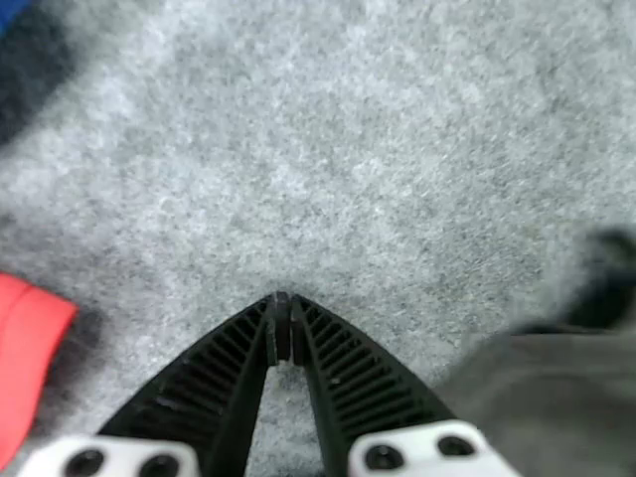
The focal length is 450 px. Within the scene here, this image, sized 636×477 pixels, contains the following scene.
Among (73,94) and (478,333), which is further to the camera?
(478,333)

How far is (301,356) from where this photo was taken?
11.2cm

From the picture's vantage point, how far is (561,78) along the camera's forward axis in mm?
110

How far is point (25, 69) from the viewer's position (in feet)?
0.32

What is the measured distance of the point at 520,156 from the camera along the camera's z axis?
11.5cm

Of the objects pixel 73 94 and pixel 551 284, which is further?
pixel 551 284

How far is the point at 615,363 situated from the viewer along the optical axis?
128 mm

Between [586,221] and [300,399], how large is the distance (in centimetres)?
9.3

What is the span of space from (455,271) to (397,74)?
0.177ft

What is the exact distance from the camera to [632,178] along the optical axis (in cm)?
12.0

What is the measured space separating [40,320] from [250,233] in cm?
5.1

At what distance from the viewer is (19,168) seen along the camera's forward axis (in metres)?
0.10

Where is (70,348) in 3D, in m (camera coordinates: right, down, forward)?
(-0.062, 0.030, 0.118)

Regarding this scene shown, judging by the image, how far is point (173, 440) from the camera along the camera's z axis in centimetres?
7.7

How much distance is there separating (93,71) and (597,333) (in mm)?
146

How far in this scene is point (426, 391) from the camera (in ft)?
0.29

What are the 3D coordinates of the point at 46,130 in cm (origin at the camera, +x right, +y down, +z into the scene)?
(-5.9, -2.3, 10.2)

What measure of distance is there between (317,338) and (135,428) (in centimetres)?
4.2

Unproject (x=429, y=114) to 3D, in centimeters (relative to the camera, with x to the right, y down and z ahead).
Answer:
(3.0, -2.8, 11.0)

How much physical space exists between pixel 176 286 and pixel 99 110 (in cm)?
4.5
